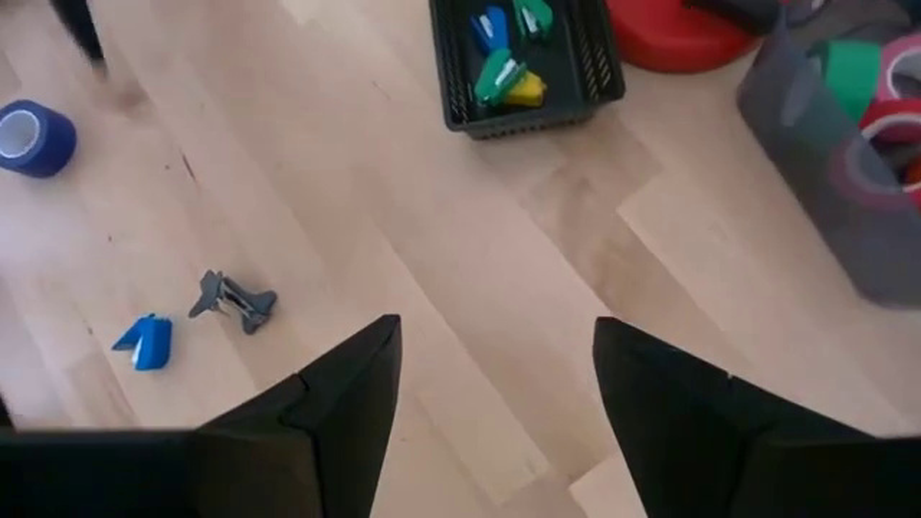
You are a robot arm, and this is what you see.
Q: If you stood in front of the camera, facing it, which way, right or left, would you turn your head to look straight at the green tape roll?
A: left
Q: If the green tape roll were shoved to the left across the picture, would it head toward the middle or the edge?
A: the middle
